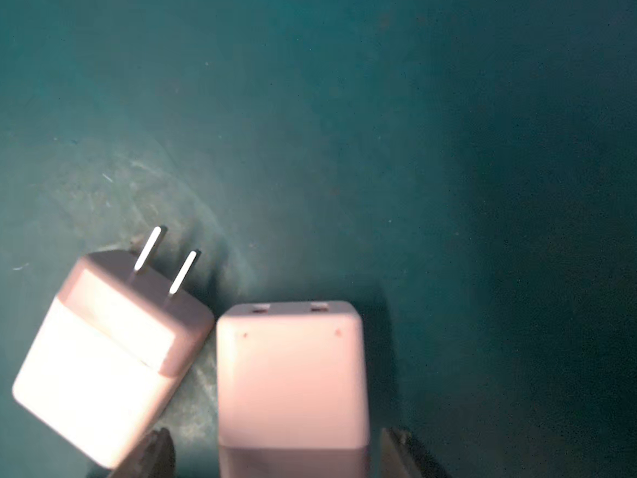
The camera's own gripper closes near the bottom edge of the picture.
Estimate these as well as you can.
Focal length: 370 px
Moving forward 30 mm along where it's aimed, does the hand stay short of the plug located at [124, 330]? Reply YES or NO.
NO.
camera view, up or down, to get the fingers pointed at the plug located at [124, 330]
Tell me briefly.
Needs to go up.
teleop check: sideways distance from claw to the plug located at [124, 330] in mm? Tell me briefly.
44 mm left.
